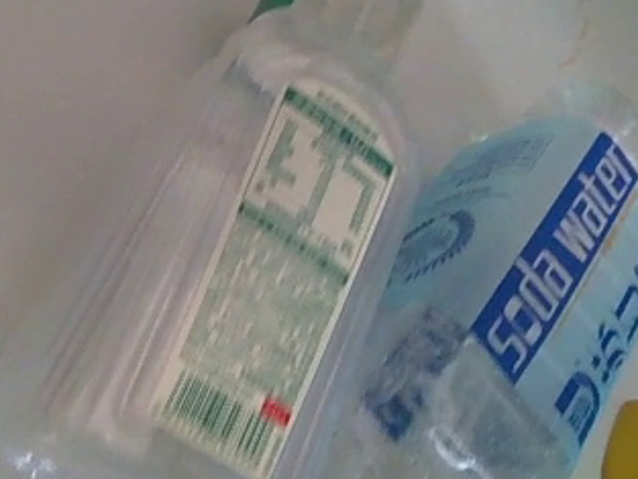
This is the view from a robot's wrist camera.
**Question:** Tell me the distance from the viewpoint to the spot at pixel (241,170). Report lengths in centimeters. Answer in a sentence.
**Answer:** The distance between the camera and the spot at pixel (241,170) comes out to 14.7 cm.

**Question:** I need the depth offset of the spot at pixel (323,153) relative to the spot at pixel (160,382), please. Report lengths in centimeters. Answer in a sentence.
**Answer:** The distance from the camera to the spot at pixel (323,153) minus the distance to the spot at pixel (160,382) comes out to 2.8 cm.

**Question:** please estimate depth for the spot at pixel (100,422)
Report lengths in centimeters. Answer in a sentence.
**Answer:** From where the picture was taken, the spot at pixel (100,422) is about 12.4 cm away.

**Question:** What depth would a depth sensor at the camera report for the spot at pixel (514,151) (centimeters)? Answer in a sentence.
**Answer:** From the lens, the spot at pixel (514,151) is about 21.8 cm away.

**Question:** Of the spot at pixel (551,76) and the spot at pixel (323,102), which sits deeper in the scene? Answer in a sentence.
**Answer:** In this photo, of the spot at pixel (551,76) and the spot at pixel (323,102), the more distant one is the spot at pixel (551,76).

**Question:** Can you estimate how far the spot at pixel (241,170) is from the spot at pixel (323,102) (centimeters)? Answer in a sentence.
**Answer:** Going straight from the spot at pixel (323,102) to the spot at pixel (241,170) covers 2.5 cm.

